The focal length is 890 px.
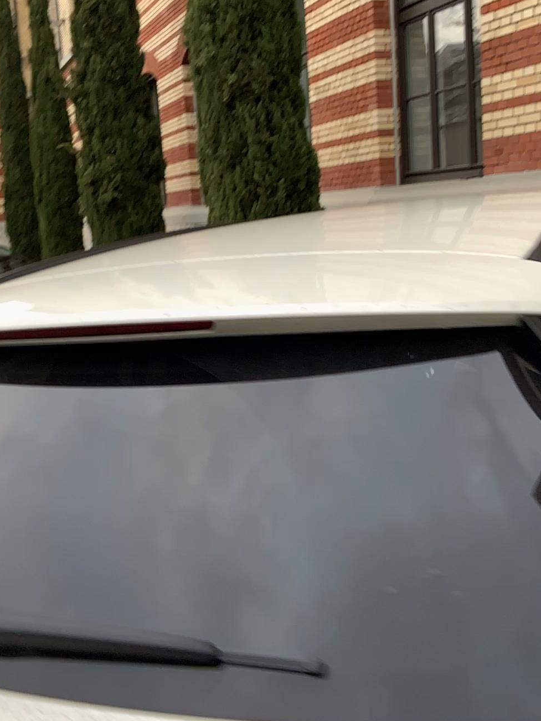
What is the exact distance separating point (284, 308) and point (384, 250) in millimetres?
247

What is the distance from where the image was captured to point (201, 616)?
2.75 ft

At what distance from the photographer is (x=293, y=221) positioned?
1566 millimetres

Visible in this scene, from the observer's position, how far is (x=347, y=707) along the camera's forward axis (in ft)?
2.51

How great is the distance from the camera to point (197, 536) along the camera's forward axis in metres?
0.89

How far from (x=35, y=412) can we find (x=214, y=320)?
27 centimetres

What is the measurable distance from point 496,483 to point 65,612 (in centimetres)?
44

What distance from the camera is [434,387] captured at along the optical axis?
0.93 metres

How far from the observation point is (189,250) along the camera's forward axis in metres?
1.40

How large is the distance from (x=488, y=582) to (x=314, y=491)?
18 cm

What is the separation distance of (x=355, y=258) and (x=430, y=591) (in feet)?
1.52

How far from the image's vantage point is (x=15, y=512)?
989 mm

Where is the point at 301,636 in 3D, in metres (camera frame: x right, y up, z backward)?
(0.03, -0.24, -0.81)

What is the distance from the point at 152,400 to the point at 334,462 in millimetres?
239

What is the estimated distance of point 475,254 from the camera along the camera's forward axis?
3.65 feet

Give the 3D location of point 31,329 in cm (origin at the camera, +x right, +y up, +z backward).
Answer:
(-29, 4, -108)

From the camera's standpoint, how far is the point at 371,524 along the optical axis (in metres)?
0.85

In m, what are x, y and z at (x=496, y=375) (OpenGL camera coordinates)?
(0.23, -0.01, -0.93)
